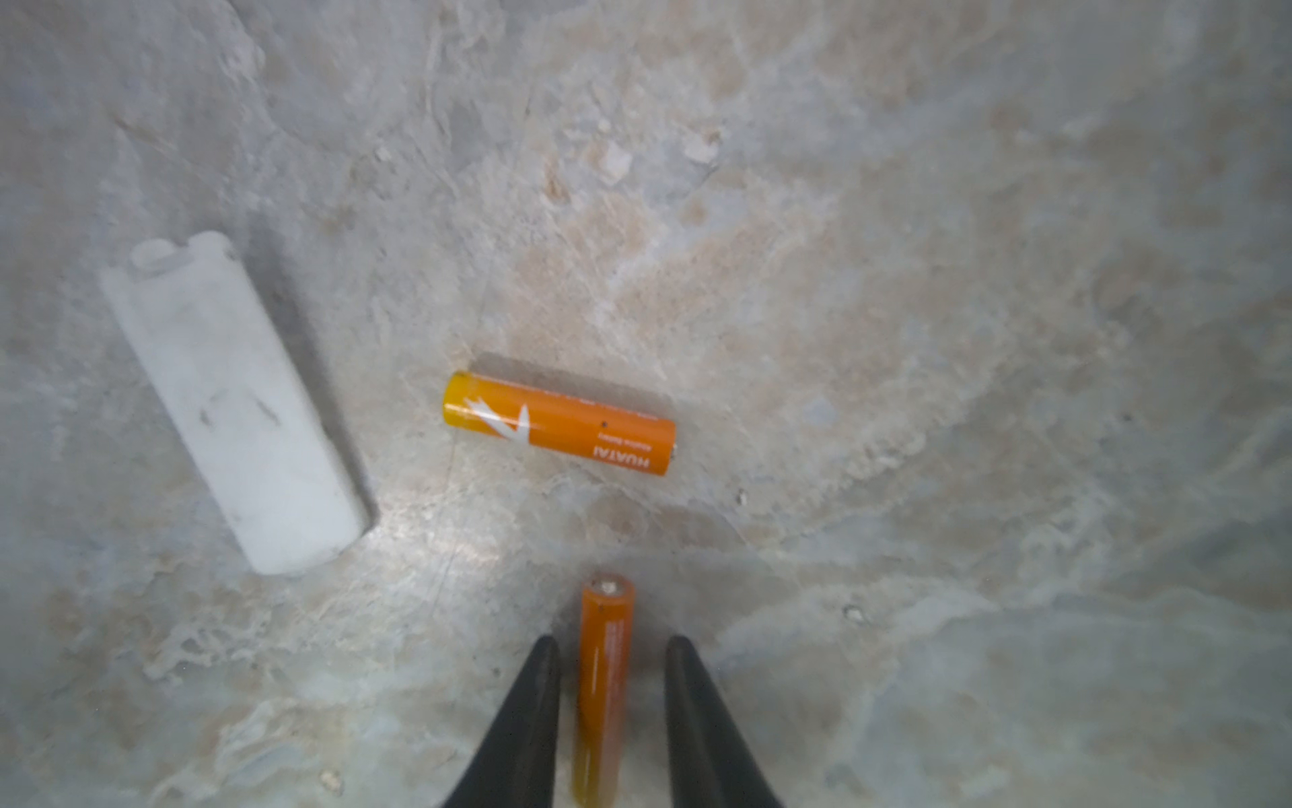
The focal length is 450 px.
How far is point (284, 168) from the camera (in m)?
0.09
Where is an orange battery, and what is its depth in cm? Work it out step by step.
Position in the image: (531, 416)
Endpoints: (445, 395), (672, 449)
Size in the image = sqrt((672 - 445)^2 + (449 - 395)^2) = 233 px
Actual size ≈ 4.2 cm
Depth = focal length * actual size / size in the image = 450 * 4.2 / 233 = 8.1 cm
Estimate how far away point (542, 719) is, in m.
0.07
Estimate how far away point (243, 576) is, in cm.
9.7
